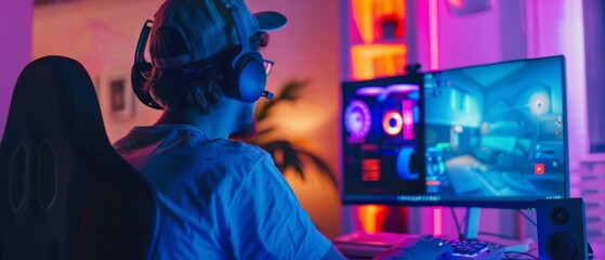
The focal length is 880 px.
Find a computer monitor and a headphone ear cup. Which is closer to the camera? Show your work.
Computer monitor: at (457, 137), depth ≈ 242.5 cm
Headphone ear cup: at (250, 77), depth ≈ 186.8 cm
Depths: 186.8 < 242.5
Closer to the camera: headphone ear cup
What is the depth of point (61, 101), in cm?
160.3
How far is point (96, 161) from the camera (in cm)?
158.8
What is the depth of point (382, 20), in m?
3.083
